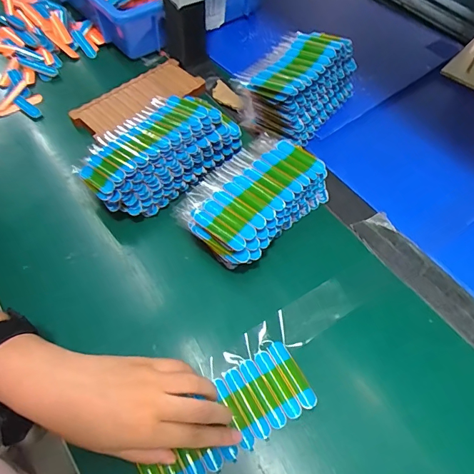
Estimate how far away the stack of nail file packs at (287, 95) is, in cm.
51.9
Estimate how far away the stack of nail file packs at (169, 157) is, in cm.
46.0
